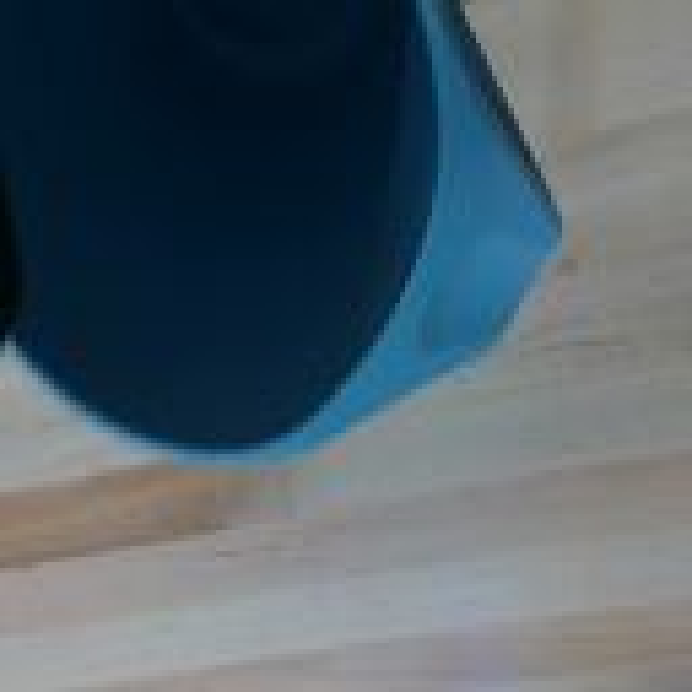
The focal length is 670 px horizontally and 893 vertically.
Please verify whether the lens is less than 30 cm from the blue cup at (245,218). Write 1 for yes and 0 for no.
1
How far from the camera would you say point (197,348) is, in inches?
Somewhere near 5.0 in.
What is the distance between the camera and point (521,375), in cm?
Roughly 24.1 cm.
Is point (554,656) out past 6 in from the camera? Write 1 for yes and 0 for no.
1
